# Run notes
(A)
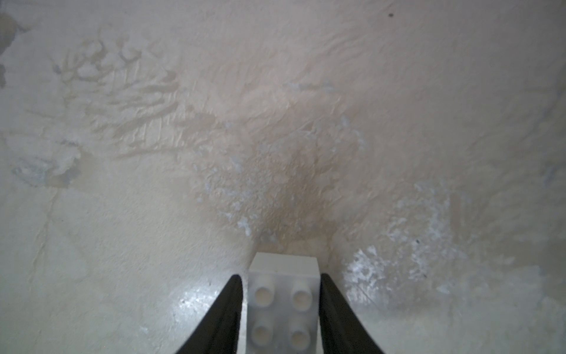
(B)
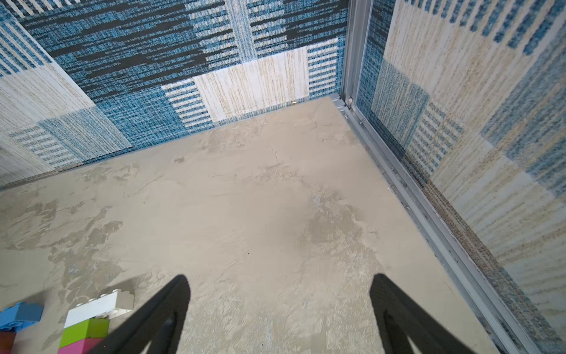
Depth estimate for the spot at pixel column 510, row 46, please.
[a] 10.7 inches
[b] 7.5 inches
[b]
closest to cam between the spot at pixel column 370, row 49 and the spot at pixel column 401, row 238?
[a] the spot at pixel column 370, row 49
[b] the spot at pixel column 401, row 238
[b]
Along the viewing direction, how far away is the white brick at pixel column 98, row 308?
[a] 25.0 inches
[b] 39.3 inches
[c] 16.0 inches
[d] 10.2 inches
[d]
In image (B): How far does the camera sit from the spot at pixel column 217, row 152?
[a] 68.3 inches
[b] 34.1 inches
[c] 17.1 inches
[c]
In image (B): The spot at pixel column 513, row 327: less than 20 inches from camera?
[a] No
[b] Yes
[b]
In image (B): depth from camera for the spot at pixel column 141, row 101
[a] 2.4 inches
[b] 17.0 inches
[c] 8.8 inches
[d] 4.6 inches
[b]
